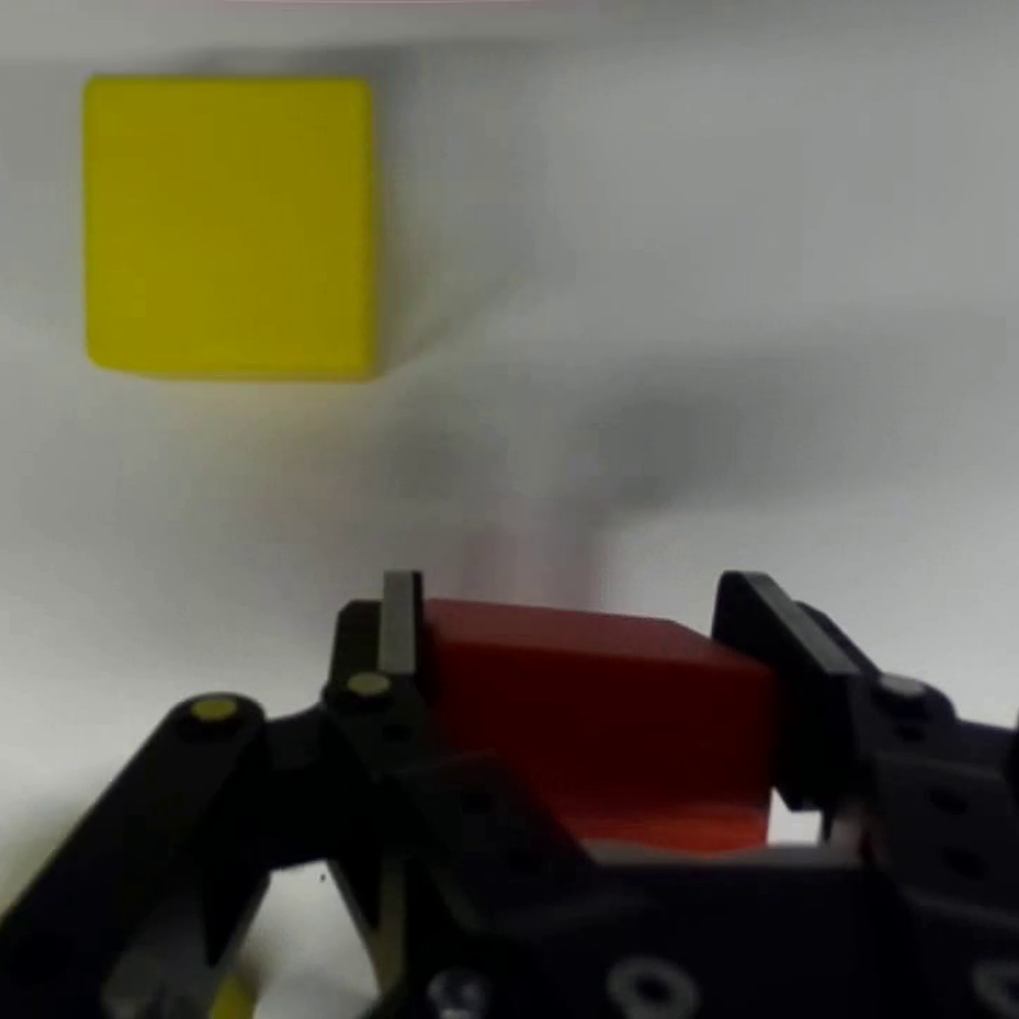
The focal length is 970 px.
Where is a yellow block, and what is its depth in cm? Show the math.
Location: (228, 157)
Edges: (229, 79), (229, 377)
Size in pixels = 377 - 79 = 298 px
Real size ≈ 5.0 cm
Depth = focal length × real size / size in pixels = 970 × 5.0 / 298 = 16.3 cm
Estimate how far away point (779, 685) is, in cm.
14.2
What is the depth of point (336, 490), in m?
0.219
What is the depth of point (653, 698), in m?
0.142
